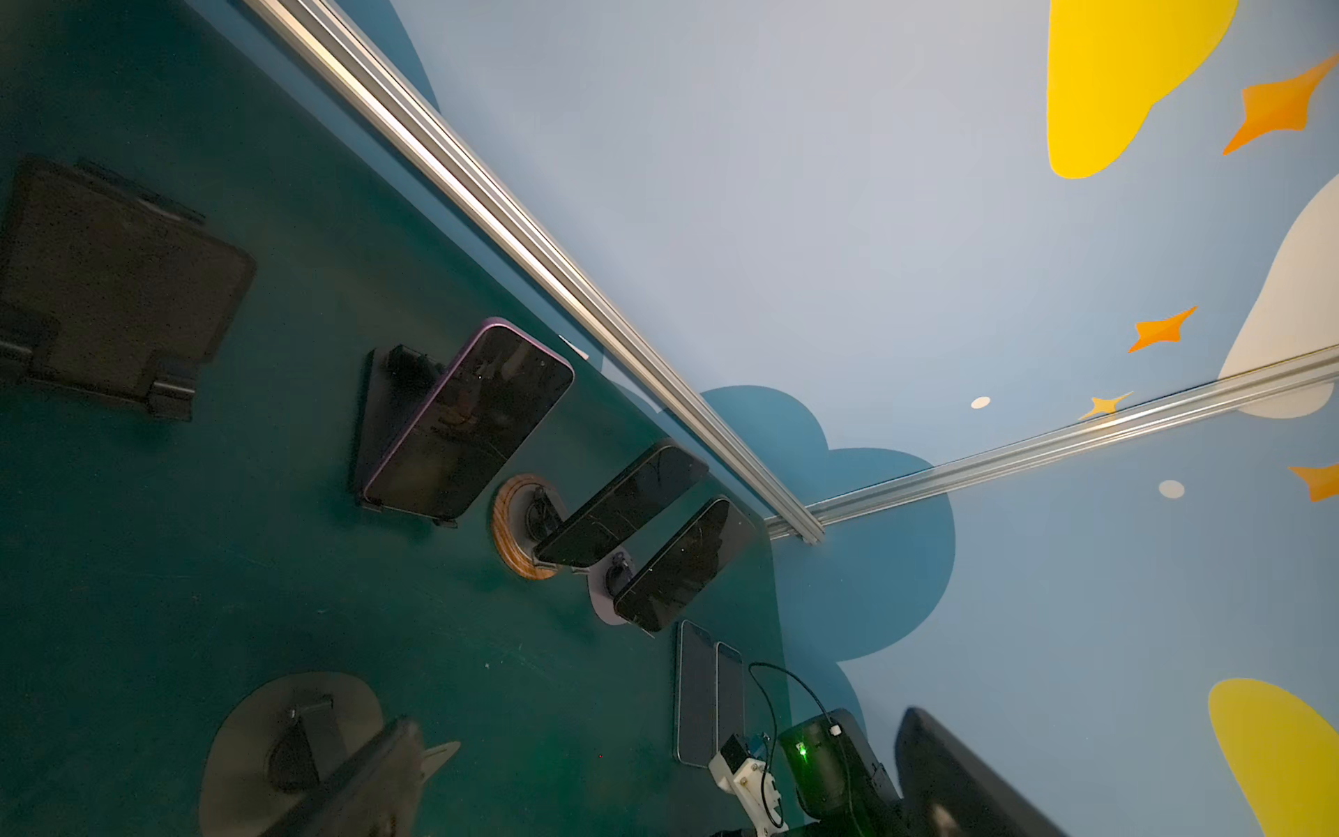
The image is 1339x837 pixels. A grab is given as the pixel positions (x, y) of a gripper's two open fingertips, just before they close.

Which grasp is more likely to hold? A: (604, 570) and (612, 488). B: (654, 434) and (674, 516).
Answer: B

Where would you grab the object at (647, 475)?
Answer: [[623, 453], [691, 501]]

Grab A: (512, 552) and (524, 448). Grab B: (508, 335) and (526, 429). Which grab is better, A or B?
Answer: B

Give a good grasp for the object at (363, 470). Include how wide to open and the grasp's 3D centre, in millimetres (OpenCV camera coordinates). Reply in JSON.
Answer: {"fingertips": [[441, 343], [559, 410]], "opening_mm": 89, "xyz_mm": [-97, -49, 296]}

